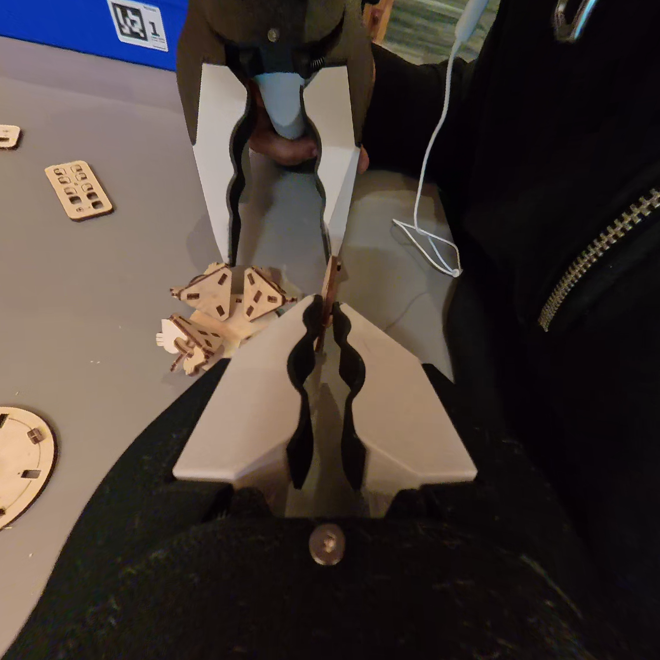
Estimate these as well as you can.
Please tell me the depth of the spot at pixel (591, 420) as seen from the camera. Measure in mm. 128 millimetres.
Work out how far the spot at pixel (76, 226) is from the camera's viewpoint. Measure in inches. 7.8 inches.
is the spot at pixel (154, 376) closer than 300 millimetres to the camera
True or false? True.
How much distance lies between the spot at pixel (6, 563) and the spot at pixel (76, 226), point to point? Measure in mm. 176 millimetres.
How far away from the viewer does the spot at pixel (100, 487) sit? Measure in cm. 6.7 centimetres.
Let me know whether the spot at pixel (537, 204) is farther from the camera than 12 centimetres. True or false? True.
